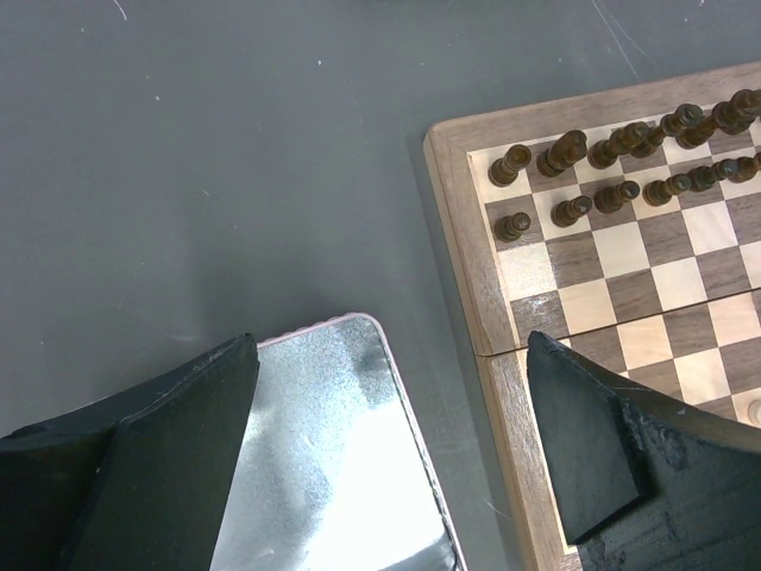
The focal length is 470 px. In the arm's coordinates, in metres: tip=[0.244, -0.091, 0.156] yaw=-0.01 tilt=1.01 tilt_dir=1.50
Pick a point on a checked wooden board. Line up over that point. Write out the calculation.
Checked wooden board: pixel (643, 286)
Spot straight below the gripper: (371, 347)
Gap right in the picture ≈ 0.165 m
Gap up in the picture ≈ 0.036 m
Picture right, in the arm's axes = (cos(yaw), sin(yaw)) = (cos(-0.01), sin(-0.01)) = (1.000, -0.010)
Picture up, in the arm's axes = (-sin(yaw), cos(yaw)) = (0.010, 1.000)
Move = gap right × picture right + gap up × picture up = 0.165 × (1.000, -0.010) + 0.036 × (0.010, 1.000) = (0.165, 0.034) m
Goal = tip + move = (0.244, -0.091) + (0.165, 0.034) = (0.409, -0.057) m
Distance to move = √(0.165² + 0.034²) = 0.168 m
Lined up before moving (within 0.02 m)? 0.168 ≥ 0.02, so no
